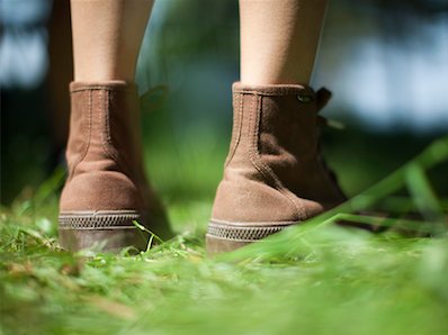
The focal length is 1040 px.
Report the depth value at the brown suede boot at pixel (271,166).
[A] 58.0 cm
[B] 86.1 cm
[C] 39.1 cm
B
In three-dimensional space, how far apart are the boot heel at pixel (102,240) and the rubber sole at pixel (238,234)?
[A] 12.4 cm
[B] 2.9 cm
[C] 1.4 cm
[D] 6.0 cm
A
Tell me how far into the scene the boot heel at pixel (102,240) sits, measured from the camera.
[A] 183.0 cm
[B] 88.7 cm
B
